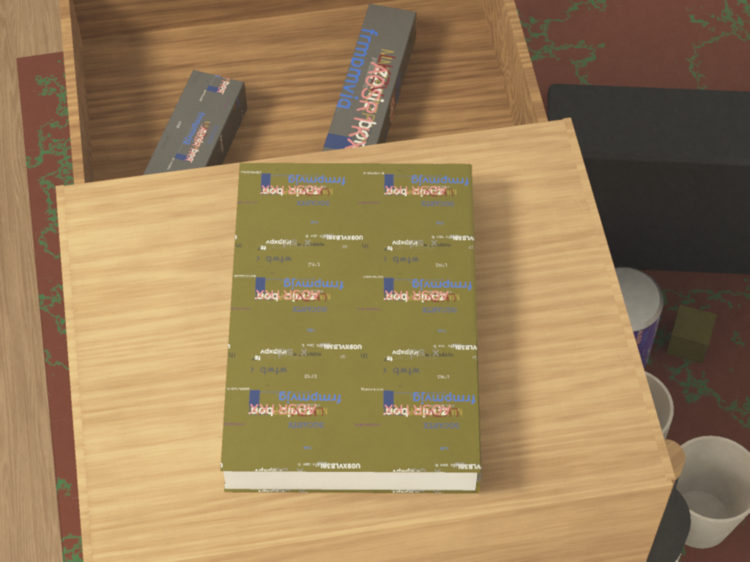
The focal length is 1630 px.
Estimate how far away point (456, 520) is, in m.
1.075
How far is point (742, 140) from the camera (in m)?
1.799
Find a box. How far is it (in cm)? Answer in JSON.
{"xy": [373, 79], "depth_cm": 136.6}
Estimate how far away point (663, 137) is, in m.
1.802
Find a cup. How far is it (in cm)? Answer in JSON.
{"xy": [714, 488], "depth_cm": 157.0}
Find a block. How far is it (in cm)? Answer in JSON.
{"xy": [691, 334], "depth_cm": 163.7}
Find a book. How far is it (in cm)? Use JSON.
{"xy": [353, 331], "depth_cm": 110.9}
